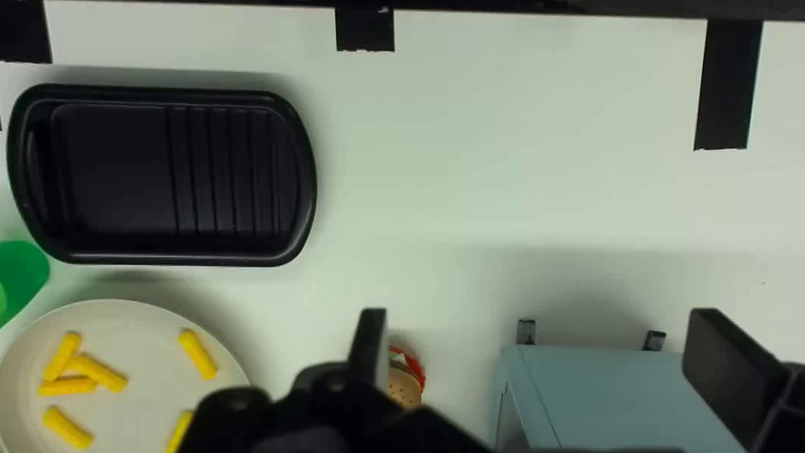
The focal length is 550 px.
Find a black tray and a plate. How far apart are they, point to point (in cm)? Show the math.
Black tray: pixel (122, 172), depth ≈ 49.6 cm
Plate: pixel (142, 334), depth ≈ 54.1 cm
Offset across the image ≈ 15.1 cm
Depth offset = 54.1 - 49.6 = 4.5 cm
Total distance = sqrt(offset across the image^2 + depth offset^2) = sqrt(15.1^2 + 4.5^2) = 15.8 cm
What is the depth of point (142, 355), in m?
0.548
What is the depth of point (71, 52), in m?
0.467
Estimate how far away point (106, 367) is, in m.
0.549
